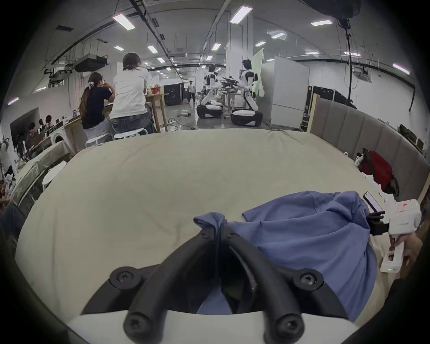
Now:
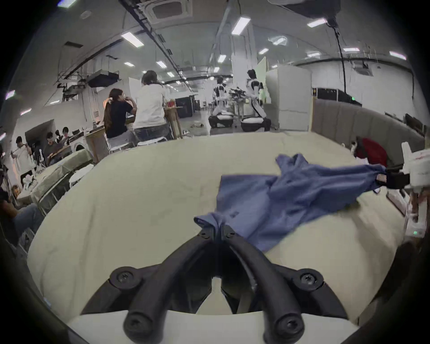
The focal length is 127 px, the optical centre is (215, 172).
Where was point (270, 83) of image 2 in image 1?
[265, 76]
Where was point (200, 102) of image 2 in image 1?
[189, 91]
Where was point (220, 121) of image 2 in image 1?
[208, 111]
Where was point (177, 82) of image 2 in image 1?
[167, 68]
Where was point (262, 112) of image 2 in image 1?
[254, 104]
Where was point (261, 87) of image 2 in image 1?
[256, 79]
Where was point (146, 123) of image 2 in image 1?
[124, 112]
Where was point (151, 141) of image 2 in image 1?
[130, 133]
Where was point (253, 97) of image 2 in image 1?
[246, 88]
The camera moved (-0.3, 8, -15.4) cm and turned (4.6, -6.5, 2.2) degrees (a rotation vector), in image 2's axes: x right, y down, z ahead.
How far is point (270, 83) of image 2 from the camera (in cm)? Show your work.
Match in image 1: (265, 76)
Lens distortion: too large to triangulate
Depth by eye ≈ 272.1 cm
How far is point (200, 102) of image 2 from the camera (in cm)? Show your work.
Match in image 1: (189, 91)
Lens distortion: too large to triangulate
Depth by eye ≈ 645.4 cm
